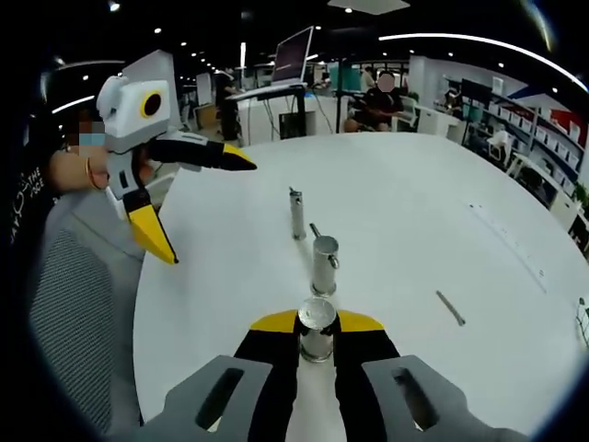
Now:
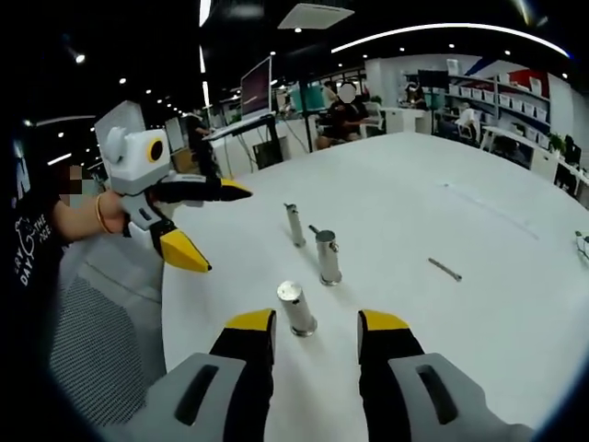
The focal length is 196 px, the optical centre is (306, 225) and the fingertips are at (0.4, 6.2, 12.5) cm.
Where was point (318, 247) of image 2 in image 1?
[316, 255]
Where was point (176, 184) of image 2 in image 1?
[173, 143]
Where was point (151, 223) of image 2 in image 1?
[126, 192]
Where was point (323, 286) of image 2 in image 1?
[313, 295]
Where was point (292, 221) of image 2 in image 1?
[294, 211]
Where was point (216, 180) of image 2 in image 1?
[219, 145]
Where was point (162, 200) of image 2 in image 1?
[155, 159]
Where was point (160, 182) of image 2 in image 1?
[155, 140]
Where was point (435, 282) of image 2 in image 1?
[437, 319]
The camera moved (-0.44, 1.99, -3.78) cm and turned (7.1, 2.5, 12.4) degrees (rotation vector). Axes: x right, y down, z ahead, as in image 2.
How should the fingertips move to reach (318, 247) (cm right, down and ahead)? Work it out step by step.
In image 1: (316, 255)
Lens distortion: small
Without the rotation = (316, 255) rotated by (-7.1, -2.5, -12.4) degrees = (317, 278)
Parallax in y = 278 - 247 = 31 px
Pixels from centre = 278 - 225 = 53 px
Depth = (focal length · move down - pixels from centre · move ahead) / parallax = (196 · 1.99 - 53 · (-3.78)) / 31 = (390.04 - (-200.34)) / 31 = 590.38 / 31 = 19.0 cm
Right of the camera = (x - centre x) · depth / focal length = (318 - 306) · 19.0 / 196 = 1.2 cm
Down from the camera = (y - centre y) · depth / focal length = (247 - 225) · 19.0 / 196 = 2.1 cm
From the fingertips = (right, down, depth) - fingertips = (1.2, 2.1, 19.0) - (0.4, 6.2, 12.5) = (0.8, -4.1, 6.5) cm
Between the fingers? no
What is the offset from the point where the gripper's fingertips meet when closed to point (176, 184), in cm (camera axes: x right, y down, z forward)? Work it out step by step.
In image 1: (173, 143)
Lens distortion: too large to triangulate
Depth by eye ≈ 20.6 cm
Right of the camera ≈ -16.6 cm
Down from the camera ≈ -5.2 cm
From the fingertips = (right, down, depth) - fingertips = (-16.6, -5.2, 20.6) - (0.4, 6.2, 12.5) = (-17.0, -11.4, 8.1) cm
Between the fingers? no
